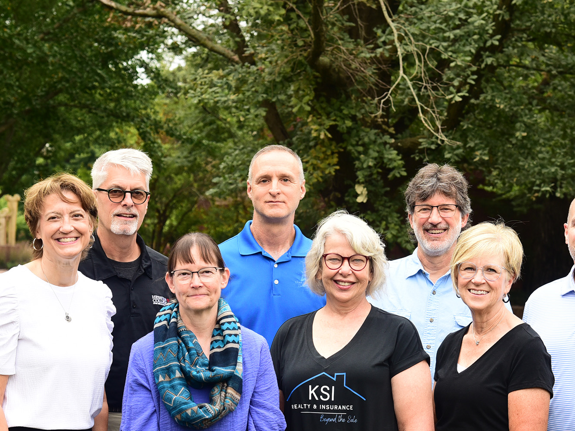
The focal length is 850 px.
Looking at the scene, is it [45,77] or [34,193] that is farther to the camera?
[45,77]

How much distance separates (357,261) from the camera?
11.4ft

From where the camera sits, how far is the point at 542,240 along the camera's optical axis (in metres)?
24.1

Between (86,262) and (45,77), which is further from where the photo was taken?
(45,77)

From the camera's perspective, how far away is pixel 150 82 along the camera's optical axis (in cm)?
1865

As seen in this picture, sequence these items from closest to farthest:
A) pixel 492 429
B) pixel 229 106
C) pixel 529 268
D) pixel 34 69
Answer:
pixel 492 429
pixel 229 106
pixel 34 69
pixel 529 268

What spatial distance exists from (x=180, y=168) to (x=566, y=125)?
15.9m

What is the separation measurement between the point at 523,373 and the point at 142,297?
1816mm

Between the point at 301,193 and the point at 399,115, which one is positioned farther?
the point at 399,115

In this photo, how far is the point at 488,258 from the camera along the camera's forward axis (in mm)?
3445

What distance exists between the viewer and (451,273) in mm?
3591

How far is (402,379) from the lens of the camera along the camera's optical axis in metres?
3.37

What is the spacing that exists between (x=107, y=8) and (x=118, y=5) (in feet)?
5.88

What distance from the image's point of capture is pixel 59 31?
50.9ft

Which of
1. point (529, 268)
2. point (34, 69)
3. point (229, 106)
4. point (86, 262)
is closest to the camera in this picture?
point (86, 262)

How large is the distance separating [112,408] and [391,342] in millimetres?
1423

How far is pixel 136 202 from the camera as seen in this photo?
13.6 ft

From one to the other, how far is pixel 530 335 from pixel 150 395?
154cm

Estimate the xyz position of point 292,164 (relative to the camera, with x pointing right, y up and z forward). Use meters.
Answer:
(0.03, 0.25, 4.17)

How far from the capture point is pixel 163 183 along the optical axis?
2930cm

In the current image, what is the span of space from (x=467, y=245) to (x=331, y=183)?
34.0 ft

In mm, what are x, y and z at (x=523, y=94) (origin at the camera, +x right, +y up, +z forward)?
(3468, 1769, 12581)

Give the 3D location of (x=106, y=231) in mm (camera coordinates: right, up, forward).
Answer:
(-888, -77, 4168)
